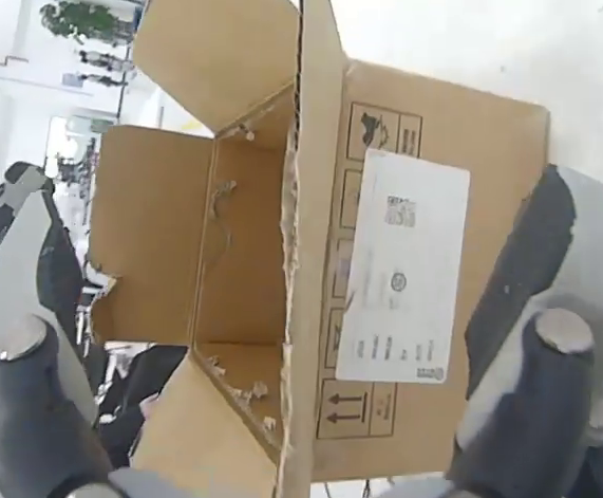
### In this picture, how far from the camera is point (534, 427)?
7.2 cm

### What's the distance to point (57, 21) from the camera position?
515.4 cm

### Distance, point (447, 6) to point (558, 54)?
14.8 cm

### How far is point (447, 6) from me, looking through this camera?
43.4 cm

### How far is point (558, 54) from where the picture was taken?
32.3 cm

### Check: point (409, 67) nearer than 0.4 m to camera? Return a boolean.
false

